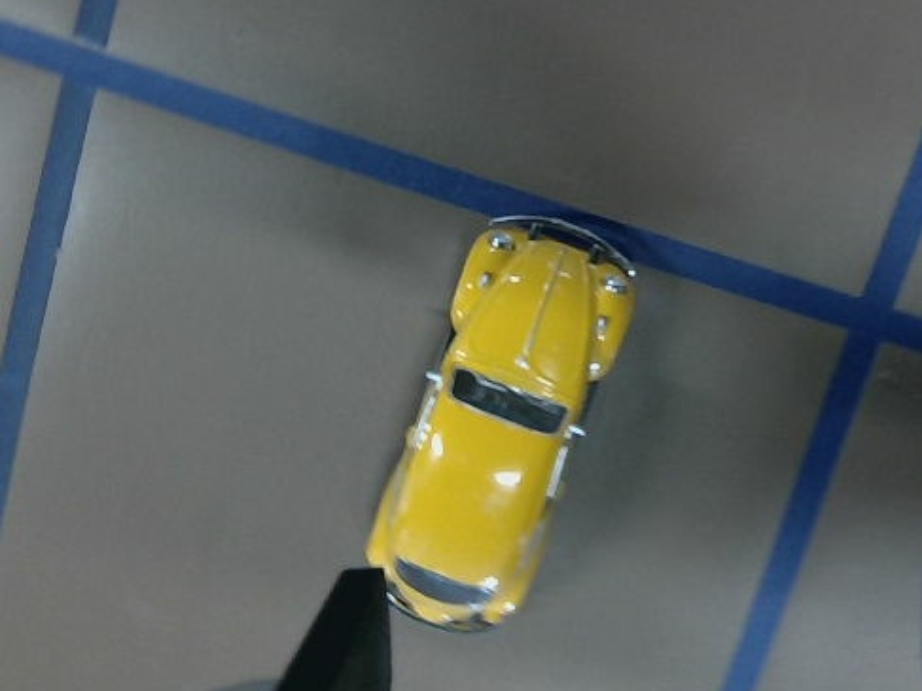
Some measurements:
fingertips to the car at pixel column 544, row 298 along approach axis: 6.0 cm
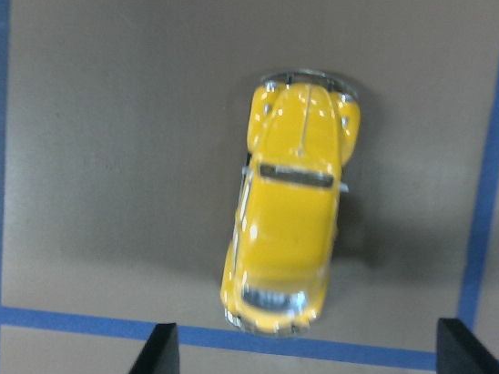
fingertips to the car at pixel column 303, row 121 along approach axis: 3.5 cm
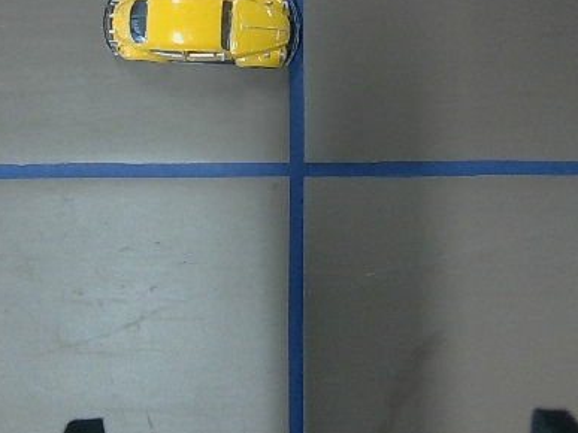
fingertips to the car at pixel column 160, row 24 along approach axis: 28.6 cm
